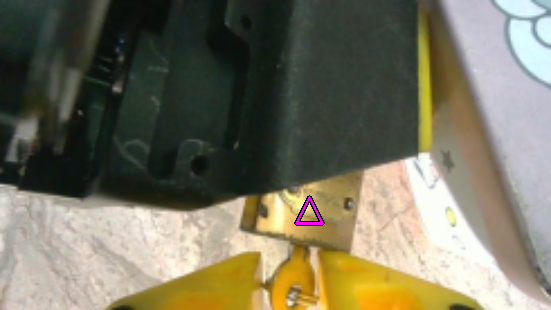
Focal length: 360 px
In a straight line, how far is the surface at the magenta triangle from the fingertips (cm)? Close to 2.0 centimeters.
